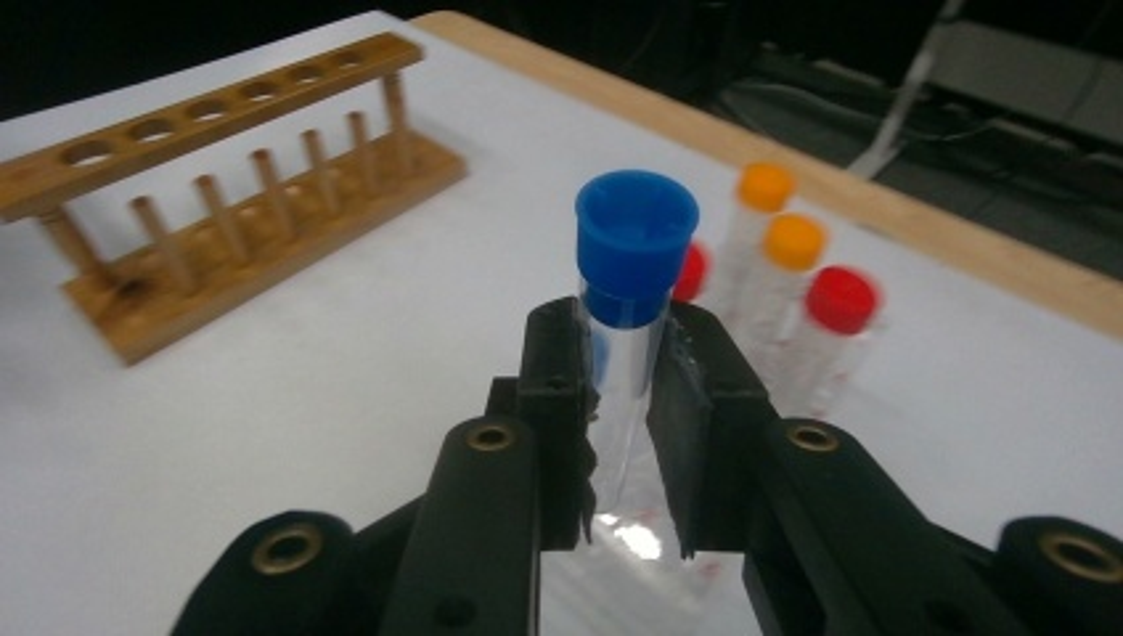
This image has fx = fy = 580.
Q1. If someone dragged the blue-capped tube at pixel [636, 210] to the orange cap at pixel [766, 186], would that drag bring the object closer to the camera or farther from it?
A1. Farther

Q2. With the wrist camera held in place, toward which side should the orange cap at pixel [766, 186] be moved to centre it horizontally in the image?
A2. Left

Q3. Based on the photo, is the orange cap at pixel [766, 186] too wide to grip with fingers that open to 3.3 centimetres? Reply YES or NO.
A3. NO

